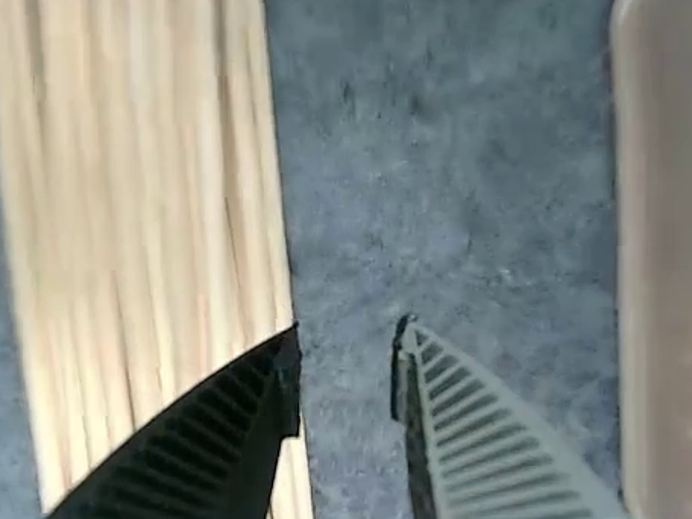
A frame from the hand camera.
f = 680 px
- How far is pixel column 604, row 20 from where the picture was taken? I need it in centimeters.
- 15.8 centimeters
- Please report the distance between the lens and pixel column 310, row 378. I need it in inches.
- 6.6 inches
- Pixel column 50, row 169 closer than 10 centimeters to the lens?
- no
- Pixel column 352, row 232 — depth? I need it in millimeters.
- 164 millimeters
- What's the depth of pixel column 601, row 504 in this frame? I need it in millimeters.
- 84 millimeters
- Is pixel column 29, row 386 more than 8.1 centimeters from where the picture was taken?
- yes
